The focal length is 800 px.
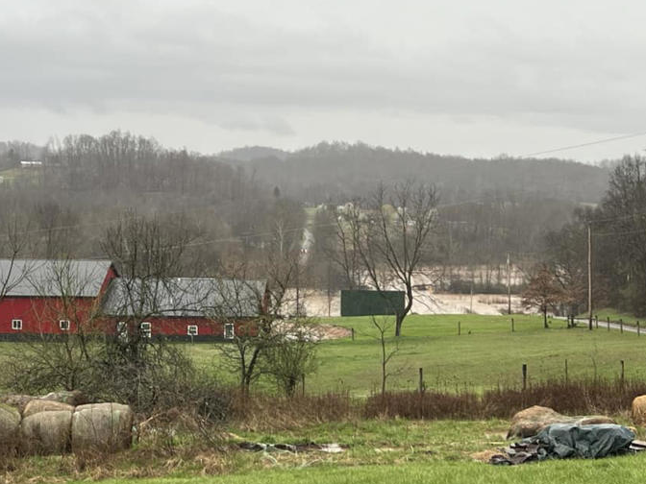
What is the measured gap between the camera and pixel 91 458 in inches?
566

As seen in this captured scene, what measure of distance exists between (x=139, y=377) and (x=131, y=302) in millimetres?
7242

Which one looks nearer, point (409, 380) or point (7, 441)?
point (7, 441)

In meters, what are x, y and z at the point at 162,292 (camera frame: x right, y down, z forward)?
(-6.58, 2.08, 33.15)

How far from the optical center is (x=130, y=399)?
67.5 feet

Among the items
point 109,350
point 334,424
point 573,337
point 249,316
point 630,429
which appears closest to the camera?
point 630,429

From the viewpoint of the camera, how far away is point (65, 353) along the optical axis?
25925 mm

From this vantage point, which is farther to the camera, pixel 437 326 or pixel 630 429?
pixel 437 326

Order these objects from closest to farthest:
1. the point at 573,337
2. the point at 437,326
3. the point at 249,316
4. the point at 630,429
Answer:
the point at 630,429
the point at 249,316
the point at 573,337
the point at 437,326

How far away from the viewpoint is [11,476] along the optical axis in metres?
13.4

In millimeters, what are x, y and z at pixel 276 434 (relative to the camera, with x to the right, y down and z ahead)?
(-1114, 4609, 19215)

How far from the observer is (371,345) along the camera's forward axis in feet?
188

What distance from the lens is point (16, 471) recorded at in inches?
545

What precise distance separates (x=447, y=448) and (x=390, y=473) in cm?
498

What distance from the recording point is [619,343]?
165ft

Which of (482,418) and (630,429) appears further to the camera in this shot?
(482,418)

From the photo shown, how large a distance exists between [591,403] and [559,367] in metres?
17.8

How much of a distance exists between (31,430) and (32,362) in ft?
34.9

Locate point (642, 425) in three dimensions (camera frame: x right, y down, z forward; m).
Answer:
(7.33, 4.22, 18.28)

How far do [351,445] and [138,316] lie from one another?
38.8 feet

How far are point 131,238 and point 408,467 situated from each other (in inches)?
765

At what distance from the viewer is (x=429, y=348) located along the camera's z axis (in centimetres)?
5480

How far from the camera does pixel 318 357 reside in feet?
153
